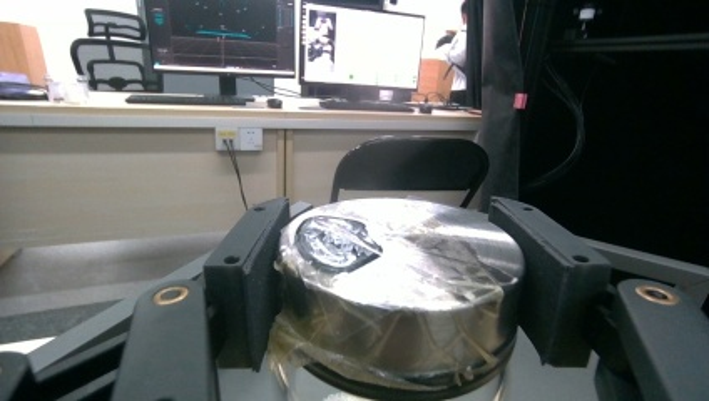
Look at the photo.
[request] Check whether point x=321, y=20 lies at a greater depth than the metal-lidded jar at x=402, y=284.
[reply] yes
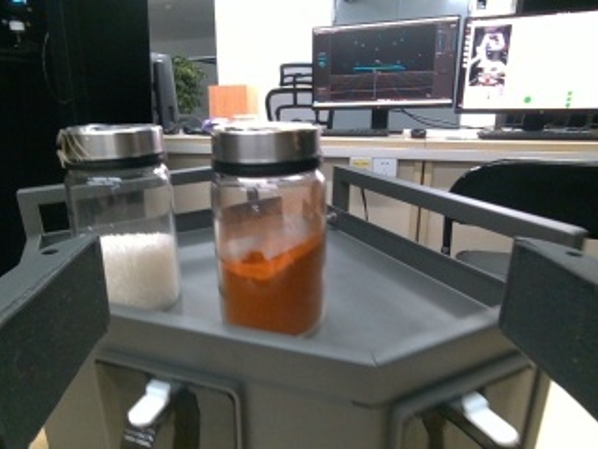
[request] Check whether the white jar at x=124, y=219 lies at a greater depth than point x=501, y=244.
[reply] no
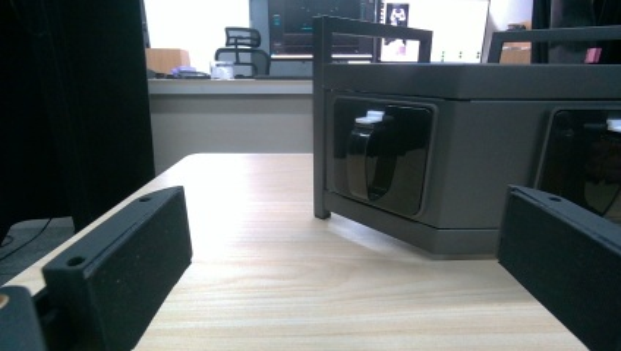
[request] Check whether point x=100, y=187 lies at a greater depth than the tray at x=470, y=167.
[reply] yes
